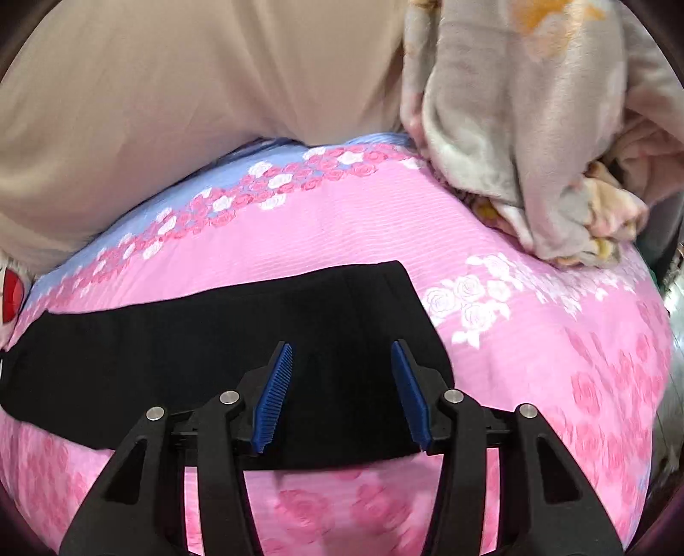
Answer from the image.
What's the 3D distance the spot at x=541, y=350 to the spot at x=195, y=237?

37.6 centimeters

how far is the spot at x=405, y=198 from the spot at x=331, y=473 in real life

26.1 centimeters

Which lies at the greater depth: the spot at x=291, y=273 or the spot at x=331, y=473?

The spot at x=291, y=273

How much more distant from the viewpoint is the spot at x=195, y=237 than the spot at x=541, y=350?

14.8 centimeters

